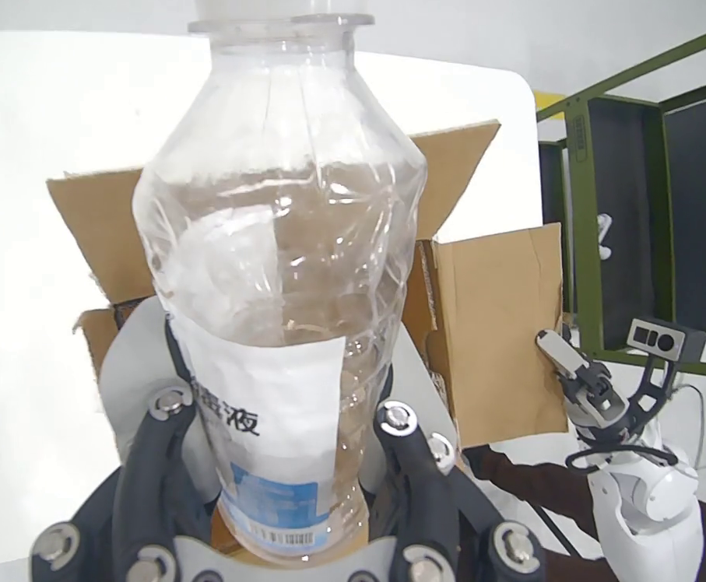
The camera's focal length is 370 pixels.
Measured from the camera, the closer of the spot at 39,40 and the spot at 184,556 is the spot at 184,556.
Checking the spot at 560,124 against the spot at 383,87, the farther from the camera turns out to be the spot at 560,124.
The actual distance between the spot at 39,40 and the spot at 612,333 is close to 130 centimetres.
